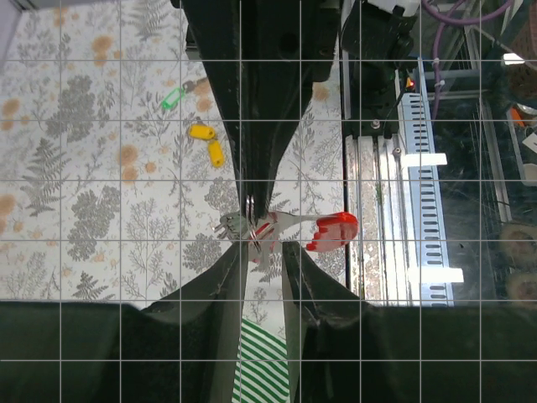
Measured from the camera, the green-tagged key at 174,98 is 58.8 centimetres away.
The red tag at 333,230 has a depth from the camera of 20.7 centimetres.
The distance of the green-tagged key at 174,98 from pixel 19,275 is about 39.1 centimetres.
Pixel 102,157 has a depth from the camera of 57.1 centimetres.
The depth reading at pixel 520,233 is 42.8 centimetres.
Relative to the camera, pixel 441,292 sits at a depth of 42.0 centimetres.
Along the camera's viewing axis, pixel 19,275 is 52.3 centimetres out.
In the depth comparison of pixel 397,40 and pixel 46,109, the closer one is pixel 397,40.
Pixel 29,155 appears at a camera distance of 60.0 centimetres.
